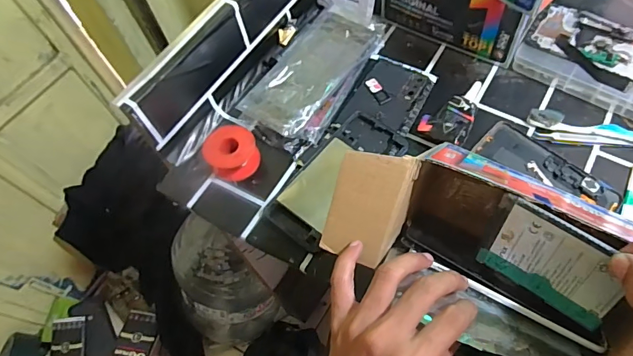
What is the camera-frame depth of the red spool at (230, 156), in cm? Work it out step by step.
Edge pixels: (200, 153), (260, 153)
True size across the line of sight: about 6.3 cm
Size in the image = 260 - 200 = 60 px
Focal length: about 420 px
Depth = focal length * true size / size in the image = 420 * 6.3 / 60 = 44.1 cm
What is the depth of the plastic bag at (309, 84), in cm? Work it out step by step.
Edge pixels: (351, 19), (266, 132)
True size across the line of sight: about 16.2 cm
Size in the image = sqrt((351 - 266)^2 + (132 - 19)^2) = 141 px
Depth = focal length * true size / size in the image = 420 * 16.2 / 141 = 48.3 cm
